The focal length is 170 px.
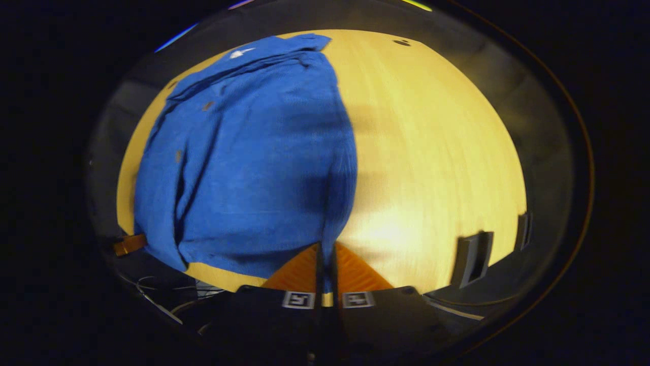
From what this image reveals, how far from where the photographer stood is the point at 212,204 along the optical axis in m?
0.15

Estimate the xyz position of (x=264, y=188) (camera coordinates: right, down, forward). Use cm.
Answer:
(-5.9, 0.2, 14.9)

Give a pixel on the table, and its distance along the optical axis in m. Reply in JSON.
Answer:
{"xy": [436, 152], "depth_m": 0.156}

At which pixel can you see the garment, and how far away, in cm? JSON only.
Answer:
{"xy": [244, 162], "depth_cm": 15.6}

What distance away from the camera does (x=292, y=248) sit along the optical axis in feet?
0.44

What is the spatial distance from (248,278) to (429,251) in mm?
197

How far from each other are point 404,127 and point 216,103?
0.898 ft

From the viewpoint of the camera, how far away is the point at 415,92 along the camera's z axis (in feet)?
0.60

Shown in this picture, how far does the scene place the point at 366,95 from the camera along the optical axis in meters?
0.18

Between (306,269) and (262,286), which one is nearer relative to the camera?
(262,286)

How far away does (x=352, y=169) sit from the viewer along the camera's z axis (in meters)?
0.15

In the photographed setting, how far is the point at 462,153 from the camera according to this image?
154 millimetres

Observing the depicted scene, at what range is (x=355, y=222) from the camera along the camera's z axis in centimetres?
14.4

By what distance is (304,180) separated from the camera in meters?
0.15

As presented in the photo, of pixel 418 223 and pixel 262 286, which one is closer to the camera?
pixel 262 286

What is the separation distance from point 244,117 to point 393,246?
0.785 feet

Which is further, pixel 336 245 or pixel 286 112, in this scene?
pixel 286 112

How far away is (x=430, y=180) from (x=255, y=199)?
0.597 feet

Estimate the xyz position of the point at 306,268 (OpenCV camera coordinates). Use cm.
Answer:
(-1.3, 6.4, 9.9)
